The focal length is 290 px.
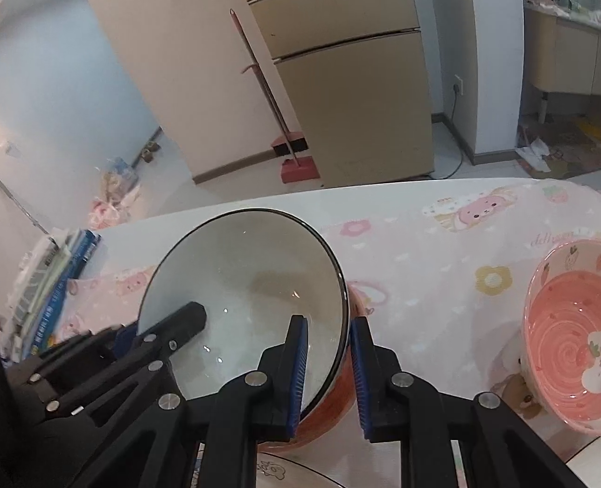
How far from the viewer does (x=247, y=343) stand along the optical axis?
0.150 meters

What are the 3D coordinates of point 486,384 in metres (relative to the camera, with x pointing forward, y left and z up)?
(0.145, -0.122, -0.094)

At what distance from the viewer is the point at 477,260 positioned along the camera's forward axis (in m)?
0.200

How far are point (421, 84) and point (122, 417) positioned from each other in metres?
1.133

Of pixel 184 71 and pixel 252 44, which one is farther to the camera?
pixel 184 71

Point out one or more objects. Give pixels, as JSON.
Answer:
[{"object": "pink strawberry bowl", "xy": [596, 336]}]

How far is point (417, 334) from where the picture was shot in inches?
7.28

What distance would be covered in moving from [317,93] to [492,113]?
2.561 ft

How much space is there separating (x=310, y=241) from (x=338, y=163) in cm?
113.0

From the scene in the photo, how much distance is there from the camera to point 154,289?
0.485 feet

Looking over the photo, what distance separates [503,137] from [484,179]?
1205 mm

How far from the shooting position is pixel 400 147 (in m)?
1.103

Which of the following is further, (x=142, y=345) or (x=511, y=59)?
(x=511, y=59)

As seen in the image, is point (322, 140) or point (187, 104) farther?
point (187, 104)

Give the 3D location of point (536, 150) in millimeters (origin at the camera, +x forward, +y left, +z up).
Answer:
(1102, -1267, 528)

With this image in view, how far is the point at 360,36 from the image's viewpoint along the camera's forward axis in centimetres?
74.8

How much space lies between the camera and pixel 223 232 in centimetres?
14.9

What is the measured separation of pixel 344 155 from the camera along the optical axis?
3.824 feet
